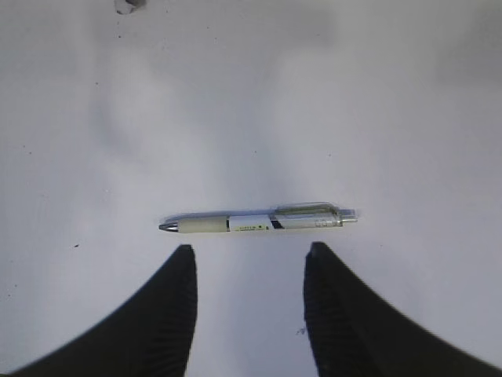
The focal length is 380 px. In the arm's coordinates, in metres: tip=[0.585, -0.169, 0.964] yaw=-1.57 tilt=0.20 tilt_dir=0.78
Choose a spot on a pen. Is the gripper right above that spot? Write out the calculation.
Pen: pixel (303, 216)
Going straight down, the gripper lands at: (276, 143)
Gap right in the picture ~ 0.022 m
Gap up in the picture ~ -0.051 m
Picture right, in the arm's axes = (cos(yaw), sin(yaw)) = (cos(-1.57), sin(-1.57)) = (0.001, -1.000)
Picture up, in the arm's axes = (-sin(yaw), cos(yaw)) = (1.000, 0.001)
Move = gap right * picture right + gap up * picture up = 0.022 * (0.001, -1.000) + (-0.051) * (1.000, 0.001) = (-0.051, -0.022) m
Goal = tip + move = (0.585, -0.169) + (-0.051, -0.022) = (0.534, -0.191) m
Distance to move = sqrt((-0.051)**2 + (-0.022)**2) = 0.056 m
Lined up (within 0.02 m)? 0.056 >= 0.02, so no
